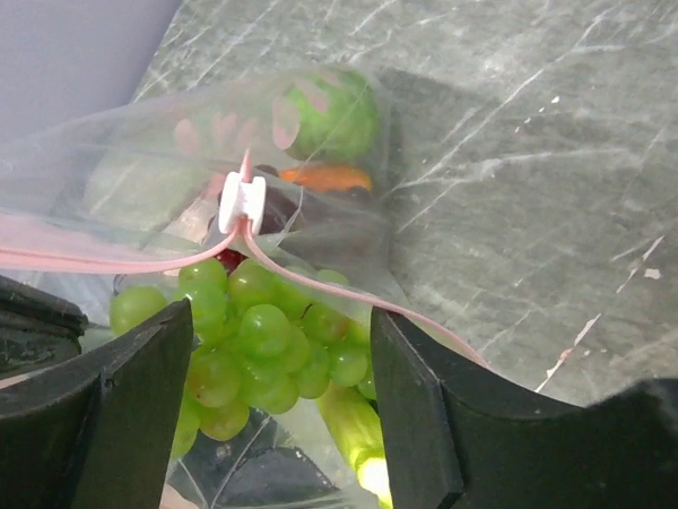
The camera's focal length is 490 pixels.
the surface at (546, 281) ↔ the surface at (645, 214) distance: 0.069 m
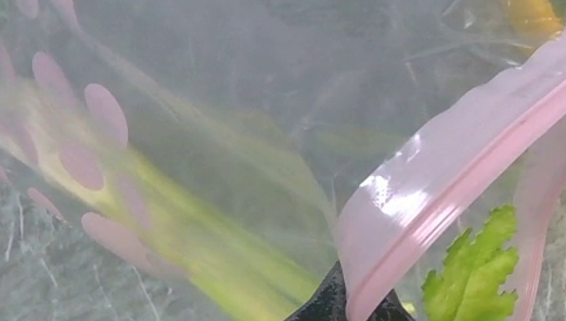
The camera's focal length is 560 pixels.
the surface at (315, 130) ↔ the surface at (370, 16) distance: 0.098 m
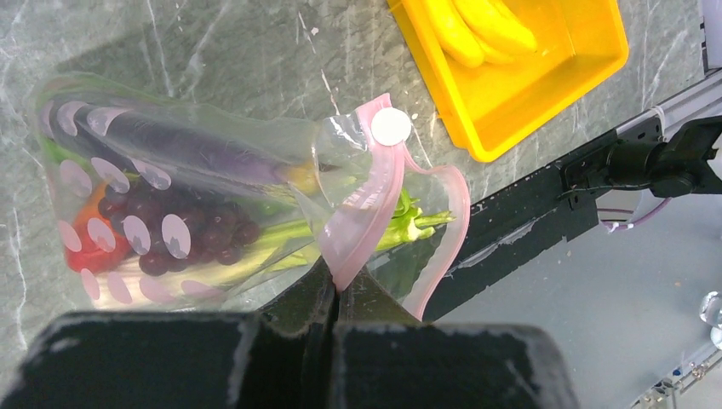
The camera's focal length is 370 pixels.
the surface at (485, 205) ↔ the surface at (711, 264) distance: 0.537 m
